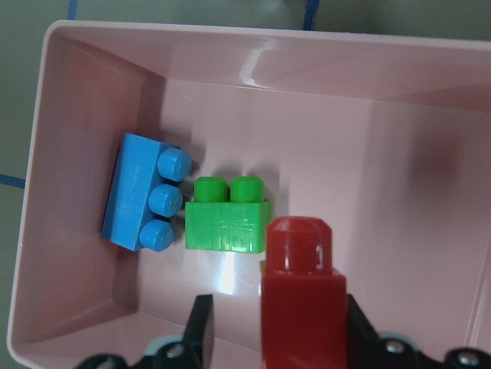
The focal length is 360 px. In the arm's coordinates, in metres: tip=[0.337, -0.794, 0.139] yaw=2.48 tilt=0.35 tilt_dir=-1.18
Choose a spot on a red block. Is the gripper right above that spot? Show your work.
Red block: at (304, 303)
Going straight down, the gripper lands at: (273, 313)
Offset right in the picture: about 0.017 m
Offset up in the picture: about 0.009 m
Picture right, in the arm's axes = (cos(yaw), sin(yaw)) = (cos(2.48), sin(2.48)) = (-0.789, 0.614)
Picture up, in the arm's axes = (-sin(yaw), cos(yaw)) = (-0.614, -0.789)
Move = offset right * picture right + offset up * picture up = 0.017 * (-0.789, 0.614) + 0.009 * (-0.614, -0.789) = (-0.019, 0.003) m
New position = tip + move = (0.337, -0.794) + (-0.019, 0.003) = (0.318, -0.791) m
Length of the move = sqrt((-0.019)^2 + 0.003^2) = 0.019 m
Lined up (within 0.02 m)? 0.019 < 0.02, so yes
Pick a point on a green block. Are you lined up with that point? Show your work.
Green block: at (219, 226)
Going straight down, the gripper lands at: (273, 313)
Offset right in the picture: about -0.067 m
Offset up in the picture: about 0.033 m
Picture right, in the arm's axes = (cos(yaw), sin(yaw)) = (cos(2.48), sin(2.48)) = (-0.789, 0.614)
Picture up, in the arm's axes = (-sin(yaw), cos(yaw)) = (-0.614, -0.789)
Move = offset right * picture right + offset up * picture up = -0.067 * (-0.789, 0.614) + 0.033 * (-0.614, -0.789) = (0.033, -0.067) m
New position = tip + move = (0.337, -0.794) + (0.033, -0.067) = (0.370, -0.861) m
Length of the move = sqrt(0.033^2 + (-0.067)^2) = 0.075 m
Lined up (within 0.02 m)? 0.075 >= 0.02, so no
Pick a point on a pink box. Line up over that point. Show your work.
Pink box: at (364, 130)
Going straight down, the gripper lands at: (273, 313)
Offset right in the picture: about 0.044 m
Offset up in the picture: about 0.104 m
Picture right, in the arm's axes = (cos(yaw), sin(yaw)) = (cos(2.48), sin(2.48)) = (-0.789, 0.614)
Picture up, in the arm's axes = (-sin(yaw), cos(yaw)) = (-0.614, -0.789)
Move = offset right * picture right + offset up * picture up = 0.044 * (-0.789, 0.614) + 0.104 * (-0.614, -0.789) = (-0.099, -0.055) m
New position = tip + move = (0.337, -0.794) + (-0.099, -0.055) = (0.238, -0.849) m
Length of the move = sqrt((-0.099)^2 + (-0.055)^2) = 0.113 m
Lined up already (within 0.02 m)? 0.113 >= 0.02, so no
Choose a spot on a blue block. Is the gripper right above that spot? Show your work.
Blue block: at (146, 197)
Going straight down, the gripper lands at: (273, 313)
Offset right in the picture: about -0.133 m
Offset up in the picture: about 0.057 m
Picture right, in the arm's axes = (cos(yaw), sin(yaw)) = (cos(2.48), sin(2.48)) = (-0.789, 0.614)
Picture up, in the arm's axes = (-sin(yaw), cos(yaw)) = (-0.614, -0.789)
Move = offset right * picture right + offset up * picture up = -0.133 * (-0.789, 0.614) + 0.057 * (-0.614, -0.789) = (0.070, -0.127) m
New position = tip + move = (0.337, -0.794) + (0.070, -0.127) = (0.407, -0.921) m
Length of the move = sqrt(0.070^2 + (-0.127)^2) = 0.145 m
Lined up (within 0.02 m)? 0.145 >= 0.02, so no
